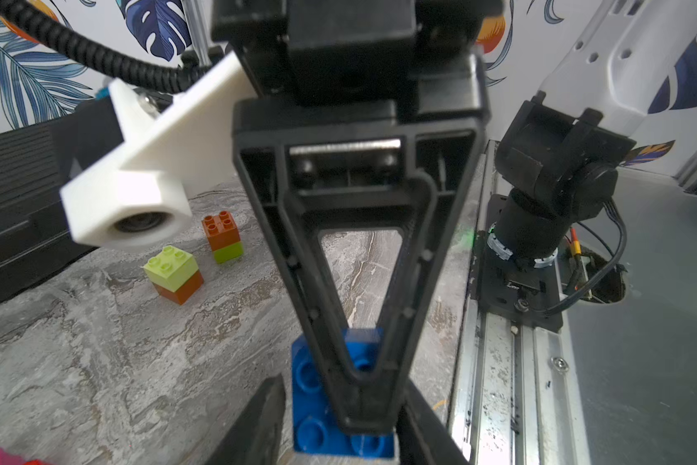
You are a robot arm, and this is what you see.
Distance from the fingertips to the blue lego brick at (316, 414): 11 millimetres.
